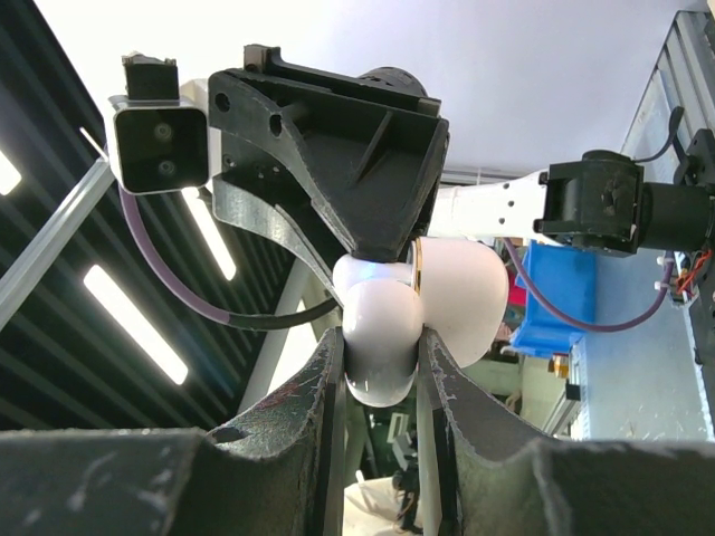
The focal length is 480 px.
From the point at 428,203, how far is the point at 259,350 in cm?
449.9

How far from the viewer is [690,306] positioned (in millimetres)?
441

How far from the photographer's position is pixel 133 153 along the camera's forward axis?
231 mm

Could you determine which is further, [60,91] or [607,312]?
[60,91]

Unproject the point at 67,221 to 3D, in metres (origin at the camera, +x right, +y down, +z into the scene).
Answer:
(-0.497, -0.080, 0.872)

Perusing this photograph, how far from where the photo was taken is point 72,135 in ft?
7.898

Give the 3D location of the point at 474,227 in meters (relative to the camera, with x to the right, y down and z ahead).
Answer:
(0.123, -0.043, 0.501)

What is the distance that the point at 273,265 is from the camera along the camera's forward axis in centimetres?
453.1

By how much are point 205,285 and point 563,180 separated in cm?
347.3

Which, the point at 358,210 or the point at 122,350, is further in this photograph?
the point at 122,350

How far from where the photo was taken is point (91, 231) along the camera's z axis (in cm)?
261.7

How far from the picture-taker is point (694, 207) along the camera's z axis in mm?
400

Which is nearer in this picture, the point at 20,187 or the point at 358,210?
the point at 358,210

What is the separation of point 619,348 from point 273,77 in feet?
1.991

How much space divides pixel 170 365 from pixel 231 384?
0.963m

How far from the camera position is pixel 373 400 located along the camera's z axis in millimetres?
93

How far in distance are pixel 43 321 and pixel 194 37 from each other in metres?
2.210

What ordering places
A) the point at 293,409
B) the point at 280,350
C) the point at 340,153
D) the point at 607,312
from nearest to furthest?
the point at 293,409 → the point at 340,153 → the point at 607,312 → the point at 280,350

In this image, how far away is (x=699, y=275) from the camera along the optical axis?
16.39 inches

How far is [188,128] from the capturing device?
0.237m

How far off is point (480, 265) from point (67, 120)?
274.9 centimetres

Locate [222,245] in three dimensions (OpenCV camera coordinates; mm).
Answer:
(-999, -171, 3723)

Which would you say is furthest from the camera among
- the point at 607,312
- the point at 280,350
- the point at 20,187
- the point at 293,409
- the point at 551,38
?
the point at 280,350
